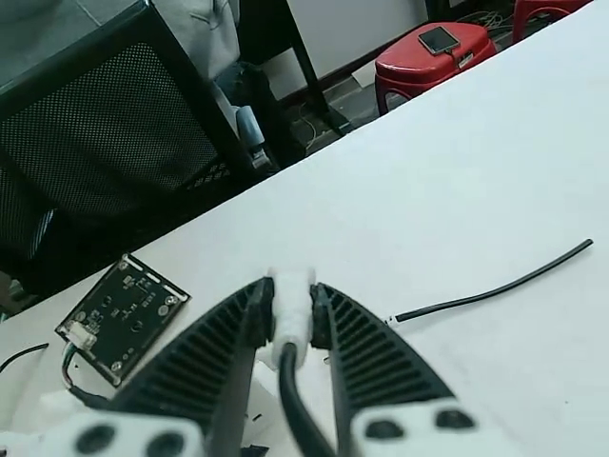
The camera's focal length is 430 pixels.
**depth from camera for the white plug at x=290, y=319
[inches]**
That's 4.7 in.

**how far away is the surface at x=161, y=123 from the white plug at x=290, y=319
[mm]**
449 mm or so.

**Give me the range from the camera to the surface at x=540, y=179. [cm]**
Its depth is about 30.9 cm.

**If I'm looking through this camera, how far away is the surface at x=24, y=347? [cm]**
40.7 cm.

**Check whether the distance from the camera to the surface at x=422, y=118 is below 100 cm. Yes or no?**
Yes.

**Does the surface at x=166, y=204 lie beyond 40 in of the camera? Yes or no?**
No.

